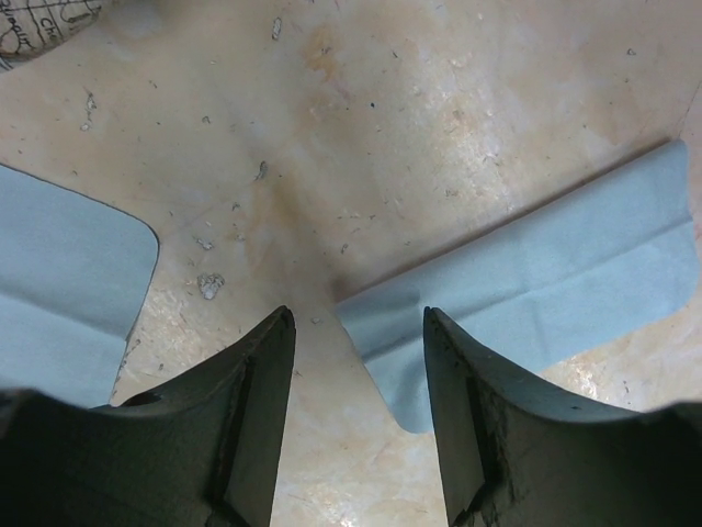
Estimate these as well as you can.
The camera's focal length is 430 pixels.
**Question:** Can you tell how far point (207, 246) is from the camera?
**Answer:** Somewhere near 144 mm.

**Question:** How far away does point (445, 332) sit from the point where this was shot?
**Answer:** Its depth is about 118 mm.

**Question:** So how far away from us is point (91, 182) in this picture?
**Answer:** Somewhere near 134 mm.

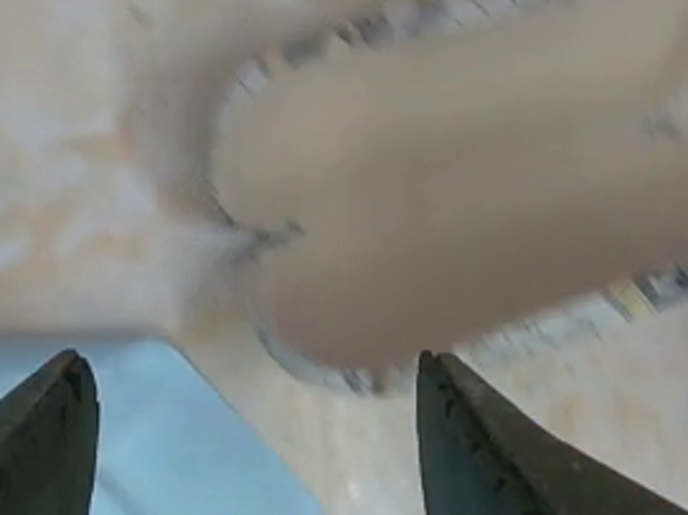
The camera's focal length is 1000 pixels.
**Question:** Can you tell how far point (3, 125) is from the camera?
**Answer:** Somewhere near 249 mm.

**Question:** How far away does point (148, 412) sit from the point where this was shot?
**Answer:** Its depth is about 256 mm.

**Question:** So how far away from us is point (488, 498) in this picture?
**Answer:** Somewhere near 104 mm.

